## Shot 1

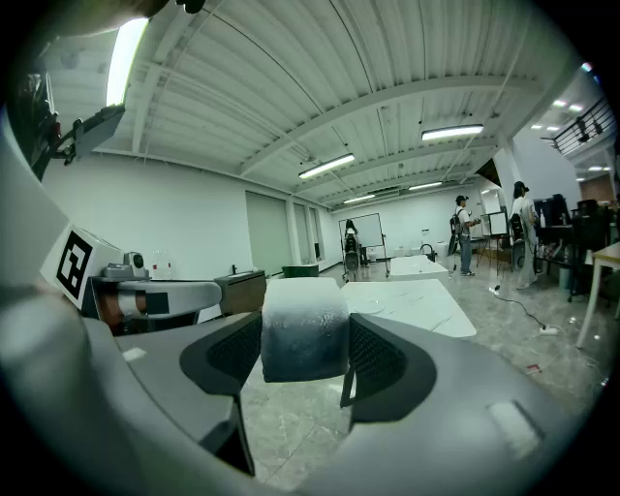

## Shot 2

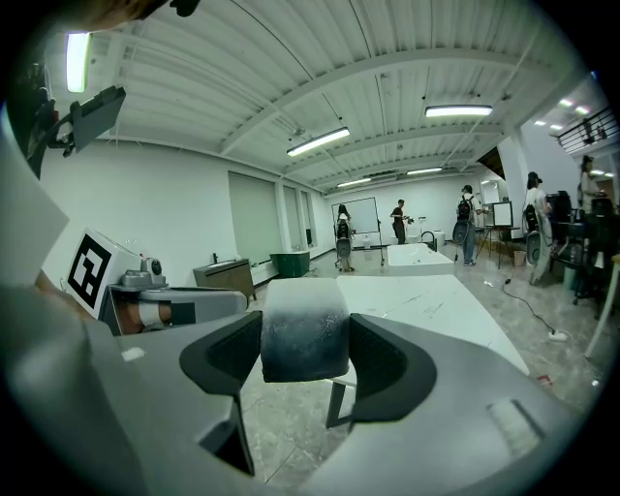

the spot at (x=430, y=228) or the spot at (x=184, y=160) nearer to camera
the spot at (x=184, y=160)
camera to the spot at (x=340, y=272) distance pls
330cm
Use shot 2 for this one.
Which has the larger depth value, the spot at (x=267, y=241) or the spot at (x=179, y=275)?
the spot at (x=267, y=241)
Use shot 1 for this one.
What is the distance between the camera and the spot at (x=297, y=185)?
415cm
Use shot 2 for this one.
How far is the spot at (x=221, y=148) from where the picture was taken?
213cm
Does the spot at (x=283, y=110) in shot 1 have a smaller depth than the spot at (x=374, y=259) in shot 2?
yep
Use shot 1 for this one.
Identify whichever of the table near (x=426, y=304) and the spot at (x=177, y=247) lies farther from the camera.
the spot at (x=177, y=247)
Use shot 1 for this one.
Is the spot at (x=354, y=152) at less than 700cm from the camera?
yep
